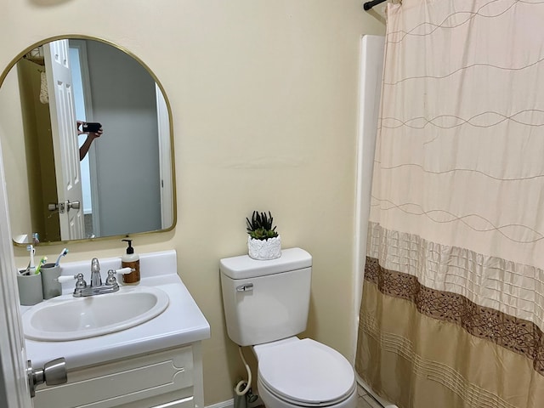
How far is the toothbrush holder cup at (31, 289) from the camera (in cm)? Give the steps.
Opposite edges: (28, 272), (28, 306)
True span across the line of sight ≈ 11.6 cm
Apparent span = 306 - 272 = 34 px
Focal length ≈ 400 px
Depth = focal length × true span / apparent span = 400 × 11.6 / 34 = 136.5 cm
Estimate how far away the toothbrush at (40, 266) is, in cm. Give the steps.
Opposite edges: (45, 256), (35, 274)
True span across the line of sight ≈ 7.5 cm
Apparent span = √((45 - 35)² + (274 - 256)²) = 21 px
Depth = focal length × true span / apparent span = 400 × 7.5 / 21 = 142.9 cm
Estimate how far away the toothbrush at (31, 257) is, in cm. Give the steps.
Opposite edges: (30, 244), (31, 270)
True span across the line of sight ≈ 9.2 cm
Apparent span = √((31 - 30)² + (270 - 244)²) = 26 px
Depth = focal length × true span / apparent span = 400 × 9.2 / 26 = 141.5 cm
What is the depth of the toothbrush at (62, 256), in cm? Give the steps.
Opposite edges: (67, 248), (55, 265)
True span across the line of sight ≈ 7.7 cm
Apparent span = √((67 - 55)² + (265 - 248)²) = 21 px
Depth = focal length × true span / apparent span = 400 × 7.7 / 21 = 146.7 cm
